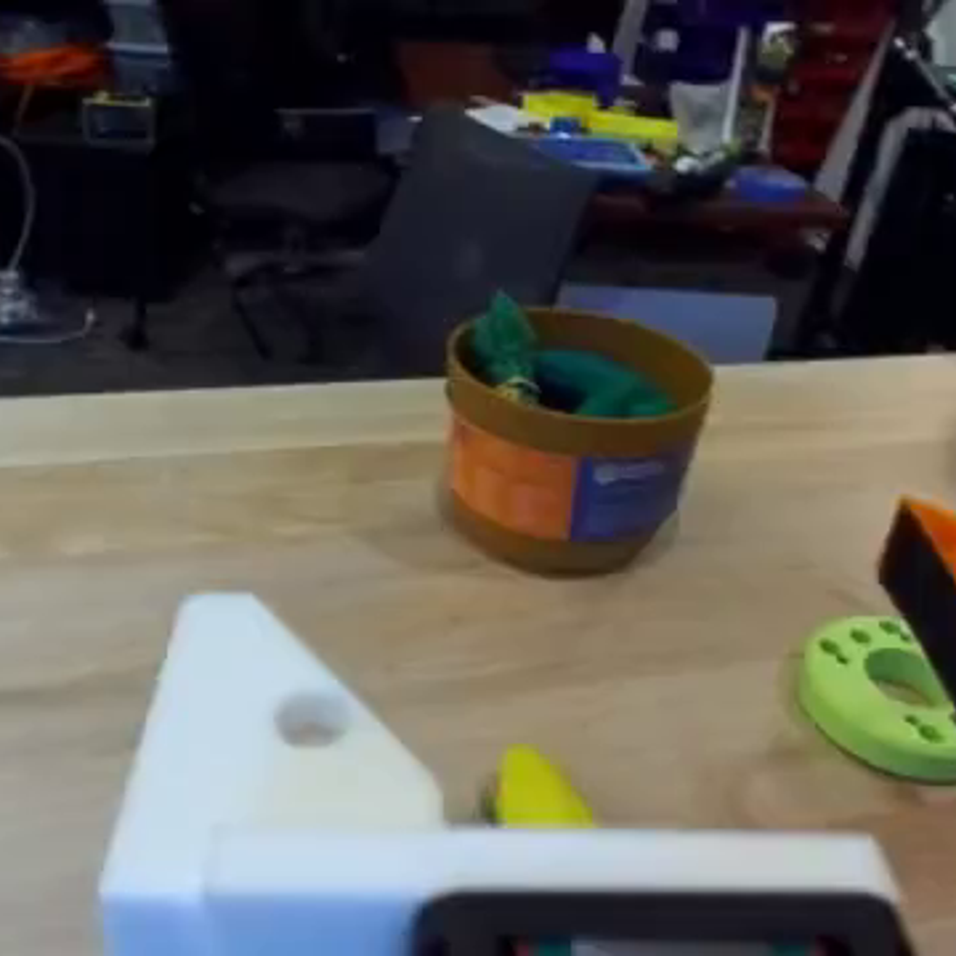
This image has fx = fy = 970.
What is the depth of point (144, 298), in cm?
279.8
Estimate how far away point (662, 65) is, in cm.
231.8
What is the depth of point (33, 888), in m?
0.333
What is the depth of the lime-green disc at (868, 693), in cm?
43.2
